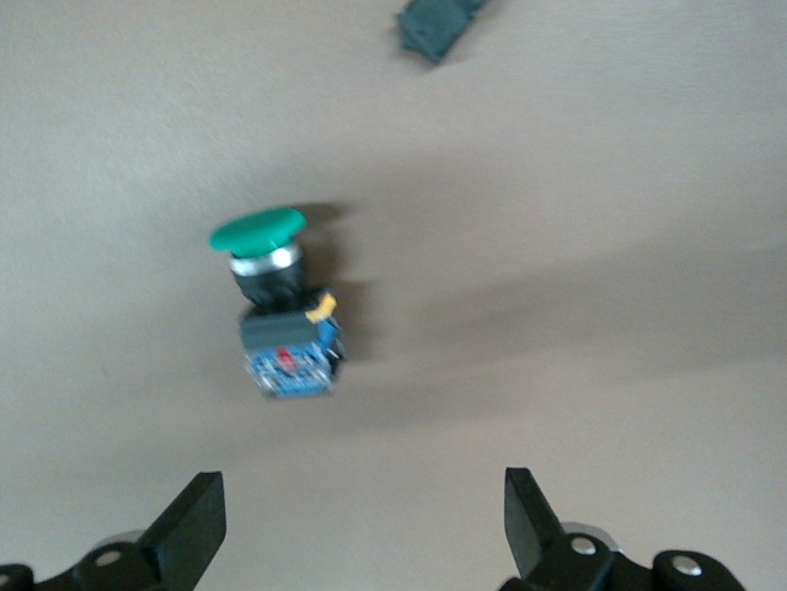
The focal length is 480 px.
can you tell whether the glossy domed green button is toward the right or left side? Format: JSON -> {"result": "left"}
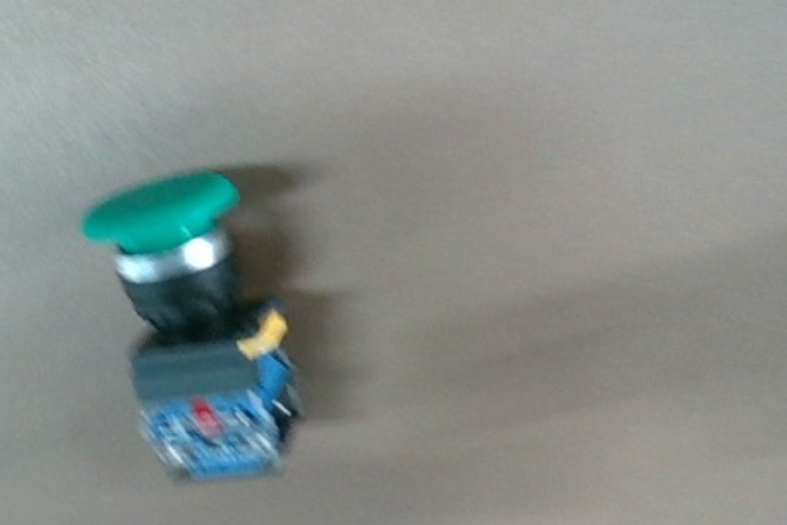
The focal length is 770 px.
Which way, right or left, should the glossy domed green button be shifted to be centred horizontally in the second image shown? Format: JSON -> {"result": "right"}
